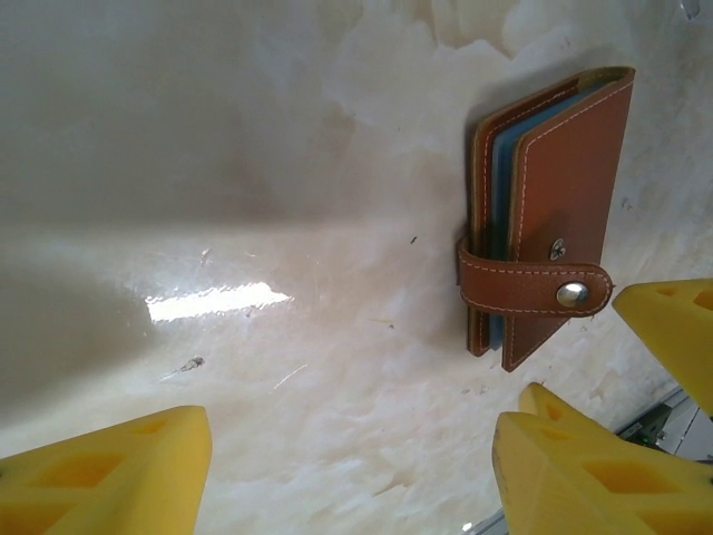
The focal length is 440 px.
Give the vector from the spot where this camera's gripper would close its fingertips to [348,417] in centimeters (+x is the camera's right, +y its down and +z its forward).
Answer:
(-0.1, 2.0, 6.8)

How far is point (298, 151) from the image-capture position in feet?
0.358

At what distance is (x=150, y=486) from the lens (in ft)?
0.223

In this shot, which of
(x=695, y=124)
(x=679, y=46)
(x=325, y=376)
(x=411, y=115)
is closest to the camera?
(x=411, y=115)

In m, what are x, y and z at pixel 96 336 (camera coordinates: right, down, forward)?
(-0.057, 0.014, 0.097)

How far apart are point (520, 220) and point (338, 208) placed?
0.202 ft

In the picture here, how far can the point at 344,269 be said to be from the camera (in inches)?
5.23

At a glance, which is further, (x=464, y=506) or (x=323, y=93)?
(x=464, y=506)

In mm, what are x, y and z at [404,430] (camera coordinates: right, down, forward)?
(24, 69, 188)

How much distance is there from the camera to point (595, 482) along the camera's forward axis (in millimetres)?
62

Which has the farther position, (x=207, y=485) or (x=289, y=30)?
(x=207, y=485)

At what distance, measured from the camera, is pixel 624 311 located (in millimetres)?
183

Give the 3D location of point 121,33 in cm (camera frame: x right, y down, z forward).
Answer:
(-4.2, -4.3, 7.9)

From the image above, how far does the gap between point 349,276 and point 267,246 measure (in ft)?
0.101

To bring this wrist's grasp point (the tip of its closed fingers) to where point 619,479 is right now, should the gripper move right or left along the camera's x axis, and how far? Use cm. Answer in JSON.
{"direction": "right", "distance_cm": 4.3}

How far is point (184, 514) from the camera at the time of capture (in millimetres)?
81

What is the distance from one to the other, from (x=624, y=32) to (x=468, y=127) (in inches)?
3.55

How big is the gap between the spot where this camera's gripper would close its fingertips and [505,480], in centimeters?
3.2

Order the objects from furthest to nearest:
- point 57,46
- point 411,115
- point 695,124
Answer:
point 695,124 > point 411,115 > point 57,46

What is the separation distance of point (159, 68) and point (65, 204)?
1.27 inches

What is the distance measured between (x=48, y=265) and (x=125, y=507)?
5.2 centimetres

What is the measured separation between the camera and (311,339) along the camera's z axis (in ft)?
0.446

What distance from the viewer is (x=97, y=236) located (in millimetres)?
90

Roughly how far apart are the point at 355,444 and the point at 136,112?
138 millimetres

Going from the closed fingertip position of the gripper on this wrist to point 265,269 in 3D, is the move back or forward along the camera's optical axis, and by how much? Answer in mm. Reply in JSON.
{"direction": "forward", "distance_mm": 23}

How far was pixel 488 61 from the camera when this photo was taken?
0.442 feet
